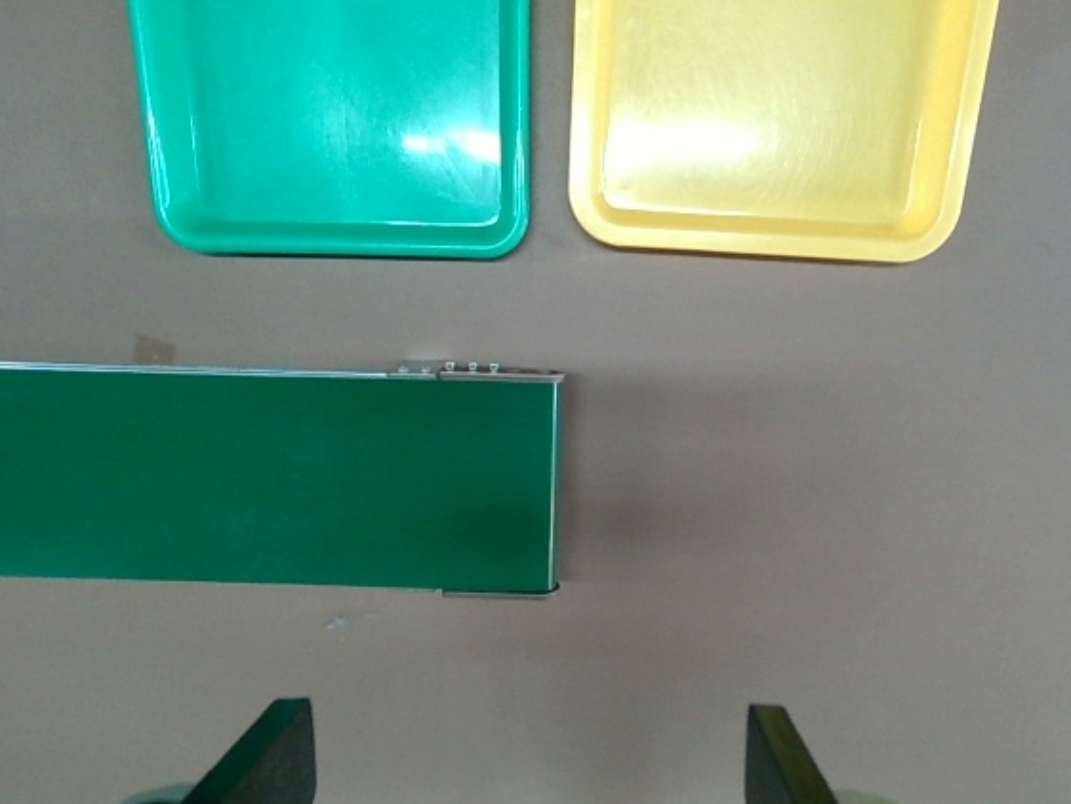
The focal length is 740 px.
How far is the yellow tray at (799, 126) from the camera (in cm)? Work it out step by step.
Physical size ~ 26.6 cm
Edges: (572, 114), (974, 129)
Size in the image = sqrt((974 - 572)**2 + (129 - 114)**2) = 402 px
Distance = focal length * physical size / size in the image = 740 * 26.6 / 402 = 49.0 cm
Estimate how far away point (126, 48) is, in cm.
49.0
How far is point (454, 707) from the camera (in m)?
0.63
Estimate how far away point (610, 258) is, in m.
0.53
